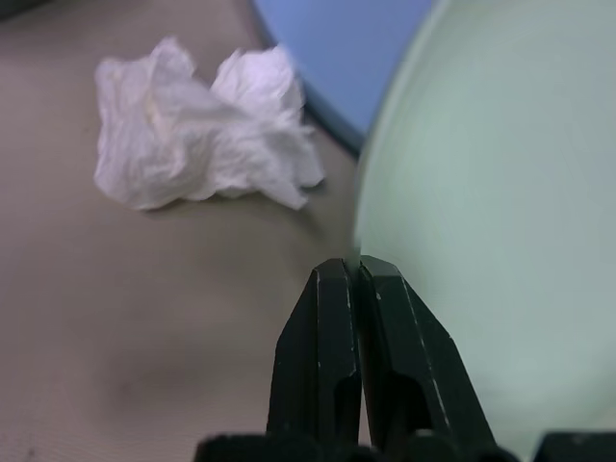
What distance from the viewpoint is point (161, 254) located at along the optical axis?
0.408 feet

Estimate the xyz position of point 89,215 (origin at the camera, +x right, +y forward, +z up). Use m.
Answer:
(-0.067, 0.119, 0.005)

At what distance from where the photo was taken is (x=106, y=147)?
0.12m

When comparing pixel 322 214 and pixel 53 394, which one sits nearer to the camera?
pixel 53 394

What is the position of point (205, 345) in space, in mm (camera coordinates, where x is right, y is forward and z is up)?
(-31, 121, -37)

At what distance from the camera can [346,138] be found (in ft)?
0.53

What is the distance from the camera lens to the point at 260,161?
0.13 metres

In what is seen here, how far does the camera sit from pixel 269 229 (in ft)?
0.47

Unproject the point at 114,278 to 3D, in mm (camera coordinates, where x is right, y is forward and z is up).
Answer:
(-58, 117, -15)

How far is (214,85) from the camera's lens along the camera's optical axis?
0.14m

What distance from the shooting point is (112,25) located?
0.14m

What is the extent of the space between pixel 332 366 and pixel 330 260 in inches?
1.35

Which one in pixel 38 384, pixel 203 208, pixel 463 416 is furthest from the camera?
pixel 203 208

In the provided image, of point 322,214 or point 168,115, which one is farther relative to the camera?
point 322,214

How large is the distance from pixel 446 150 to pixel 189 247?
0.09 m

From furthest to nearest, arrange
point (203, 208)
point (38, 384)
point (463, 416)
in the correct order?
1. point (203, 208)
2. point (38, 384)
3. point (463, 416)

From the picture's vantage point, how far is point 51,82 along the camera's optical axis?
0.12m

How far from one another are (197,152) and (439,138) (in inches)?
2.99

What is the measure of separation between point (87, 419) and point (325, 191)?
0.11m

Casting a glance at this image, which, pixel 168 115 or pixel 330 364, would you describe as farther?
pixel 168 115

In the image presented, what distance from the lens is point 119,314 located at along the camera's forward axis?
0.12 meters

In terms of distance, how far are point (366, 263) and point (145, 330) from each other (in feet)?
0.24

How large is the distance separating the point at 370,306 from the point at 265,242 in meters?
0.07
